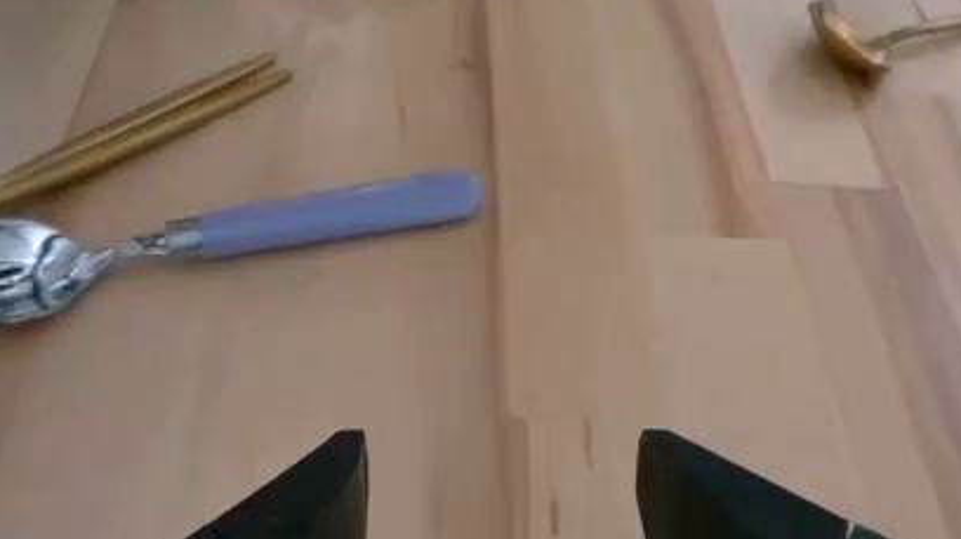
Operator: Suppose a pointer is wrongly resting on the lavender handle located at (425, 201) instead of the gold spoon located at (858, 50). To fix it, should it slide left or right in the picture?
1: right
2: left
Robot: 1
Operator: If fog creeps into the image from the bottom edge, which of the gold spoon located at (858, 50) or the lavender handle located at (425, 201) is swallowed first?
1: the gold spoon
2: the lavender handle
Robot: 2
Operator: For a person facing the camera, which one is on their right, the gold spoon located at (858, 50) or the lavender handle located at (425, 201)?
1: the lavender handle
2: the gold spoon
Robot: 1
